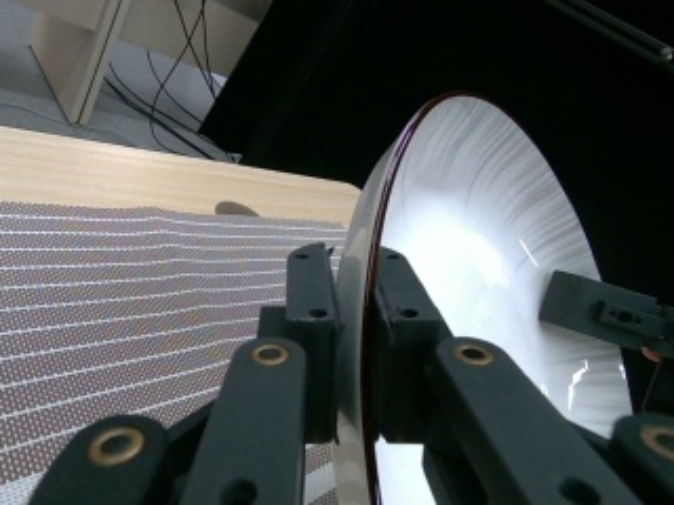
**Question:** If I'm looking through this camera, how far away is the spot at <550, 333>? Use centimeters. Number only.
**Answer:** 21

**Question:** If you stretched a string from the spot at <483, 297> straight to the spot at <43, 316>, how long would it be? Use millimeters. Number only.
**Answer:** 197

